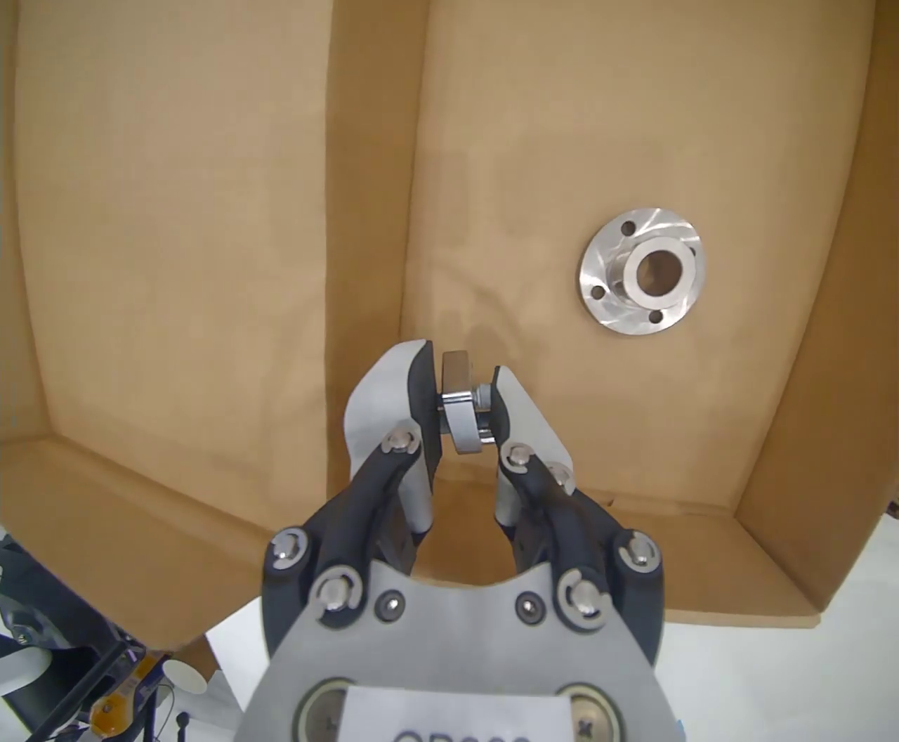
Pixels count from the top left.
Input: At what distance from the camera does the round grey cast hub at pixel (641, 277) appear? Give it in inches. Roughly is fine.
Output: I'd estimate 6 inches.
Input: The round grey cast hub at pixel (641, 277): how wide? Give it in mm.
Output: My estimate is 57 millimetres.
